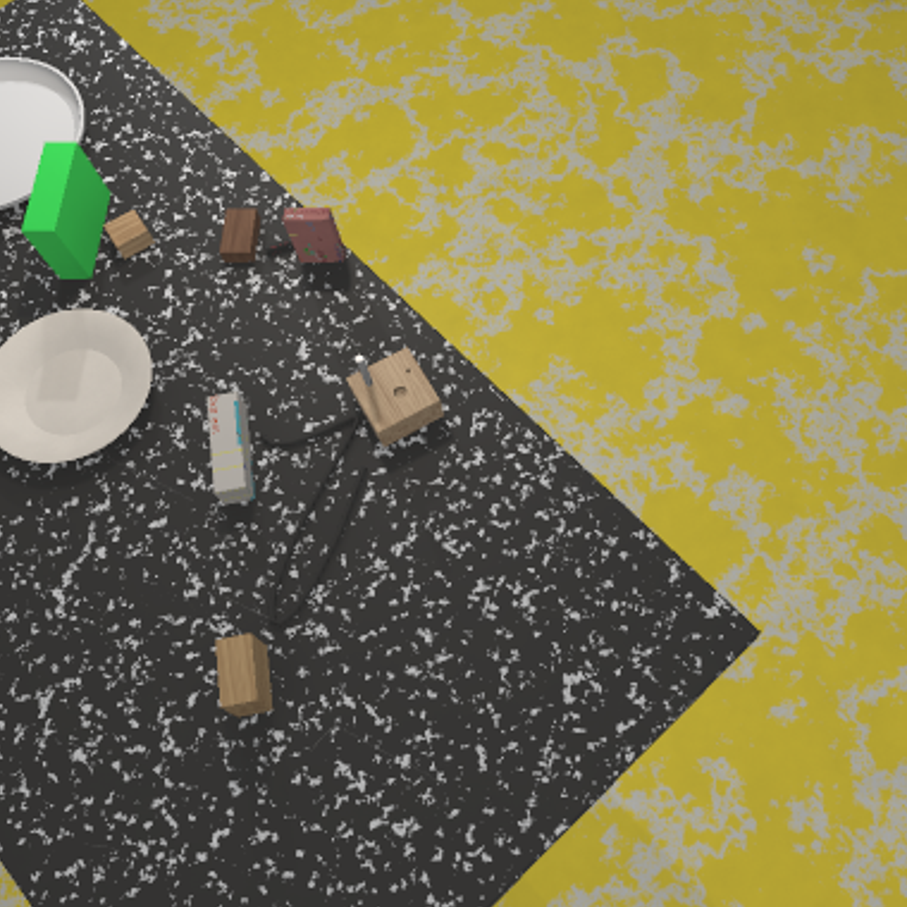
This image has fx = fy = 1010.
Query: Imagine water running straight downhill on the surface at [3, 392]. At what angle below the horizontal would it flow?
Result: 26 degrees
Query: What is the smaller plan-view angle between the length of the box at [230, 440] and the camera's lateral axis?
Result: 81 degrees
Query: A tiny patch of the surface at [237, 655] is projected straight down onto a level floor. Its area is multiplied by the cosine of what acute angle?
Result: 0 degrees
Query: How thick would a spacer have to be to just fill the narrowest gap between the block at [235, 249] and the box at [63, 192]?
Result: 14.3 cm
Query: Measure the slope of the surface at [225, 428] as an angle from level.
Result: 1 degree
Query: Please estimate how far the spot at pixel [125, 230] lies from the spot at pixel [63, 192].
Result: 7.3 cm
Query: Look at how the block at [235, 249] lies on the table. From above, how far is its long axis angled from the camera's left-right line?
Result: 87 degrees
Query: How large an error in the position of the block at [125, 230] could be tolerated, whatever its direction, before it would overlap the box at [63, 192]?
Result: 1.2 cm
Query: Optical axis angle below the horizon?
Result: 65 degrees
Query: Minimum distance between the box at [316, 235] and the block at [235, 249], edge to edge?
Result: 5.0 cm
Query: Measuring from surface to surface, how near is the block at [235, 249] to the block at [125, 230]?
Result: 8.0 cm
